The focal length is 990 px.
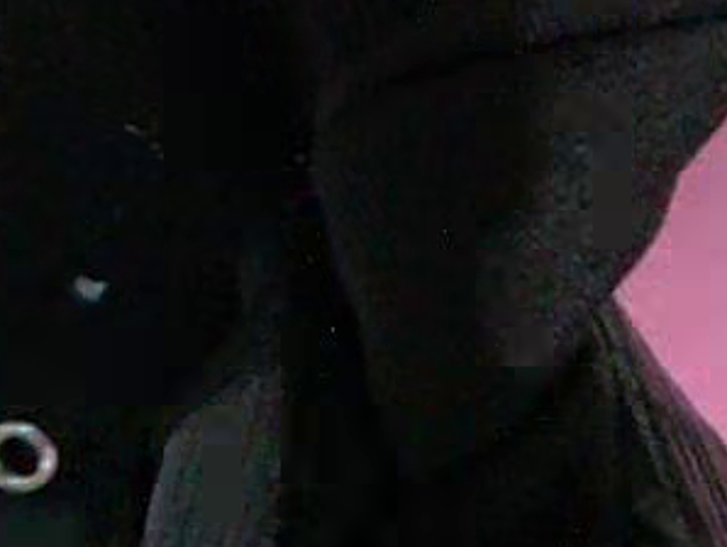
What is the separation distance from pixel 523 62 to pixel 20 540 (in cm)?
9.1

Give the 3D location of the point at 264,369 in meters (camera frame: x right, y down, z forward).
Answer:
(-0.007, 0.007, 0.070)

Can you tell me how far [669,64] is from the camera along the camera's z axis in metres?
0.06

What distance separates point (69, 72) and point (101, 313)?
0.03 m

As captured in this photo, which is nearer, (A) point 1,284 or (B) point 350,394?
(B) point 350,394

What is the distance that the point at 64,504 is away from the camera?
0.370 ft

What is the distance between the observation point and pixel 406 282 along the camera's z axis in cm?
6.1

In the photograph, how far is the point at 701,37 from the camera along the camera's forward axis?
0.200 feet

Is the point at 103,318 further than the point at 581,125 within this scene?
Yes

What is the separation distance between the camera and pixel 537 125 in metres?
0.06

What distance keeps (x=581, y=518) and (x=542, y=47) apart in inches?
1.17

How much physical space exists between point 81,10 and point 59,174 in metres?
0.02

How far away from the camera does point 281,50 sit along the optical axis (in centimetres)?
6.5

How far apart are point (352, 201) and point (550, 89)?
0.045 feet

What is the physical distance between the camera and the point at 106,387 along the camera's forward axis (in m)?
0.10

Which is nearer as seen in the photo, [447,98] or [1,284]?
[447,98]

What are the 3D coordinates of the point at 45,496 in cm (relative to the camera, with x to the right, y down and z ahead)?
(-3.6, 2.5, 11.3)

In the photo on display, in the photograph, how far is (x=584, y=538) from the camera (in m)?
0.07

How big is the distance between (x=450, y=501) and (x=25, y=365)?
0.175 feet

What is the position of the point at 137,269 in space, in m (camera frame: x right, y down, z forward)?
(-0.021, 0.000, 0.091)

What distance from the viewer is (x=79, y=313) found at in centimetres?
9.6
